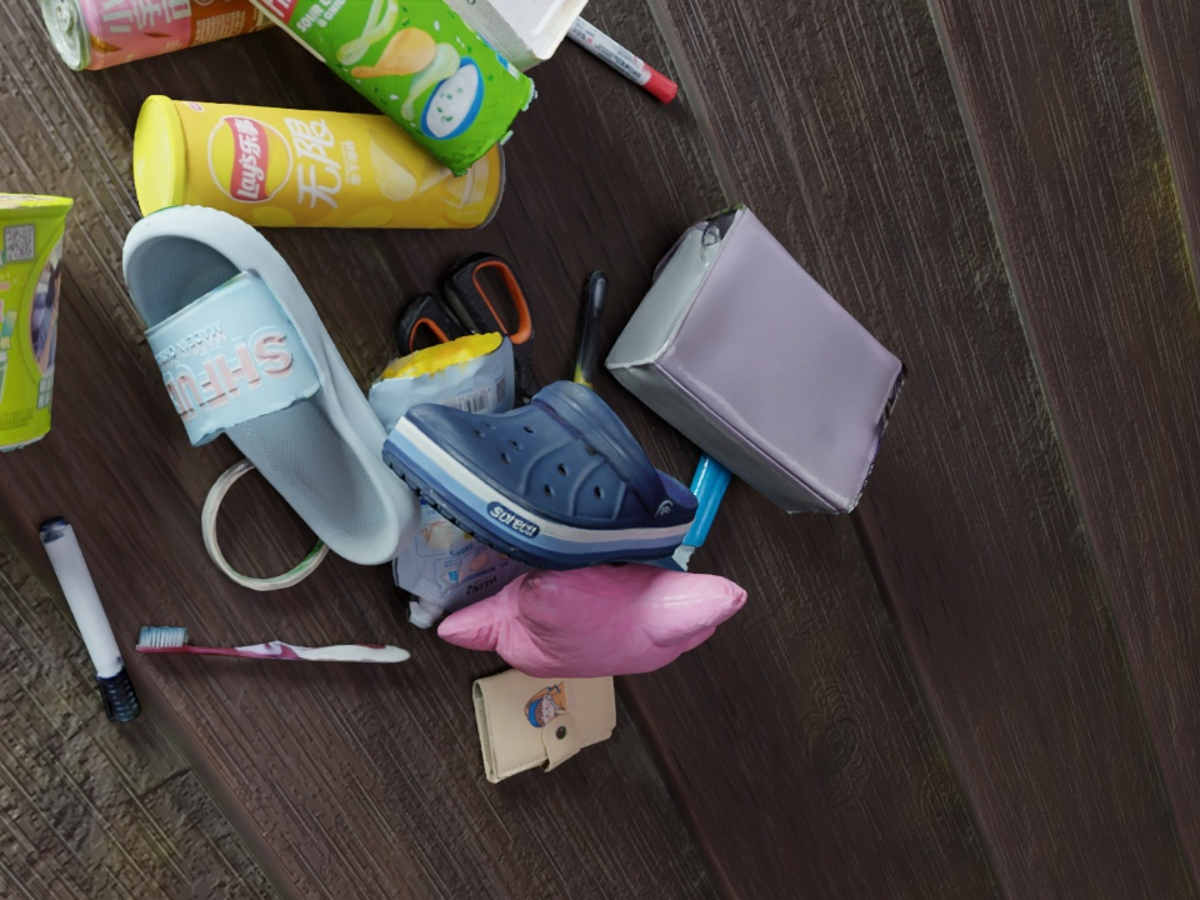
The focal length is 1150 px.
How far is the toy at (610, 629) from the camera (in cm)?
73.4
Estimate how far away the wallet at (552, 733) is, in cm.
84.7
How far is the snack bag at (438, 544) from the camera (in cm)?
73.5
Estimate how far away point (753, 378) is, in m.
0.800
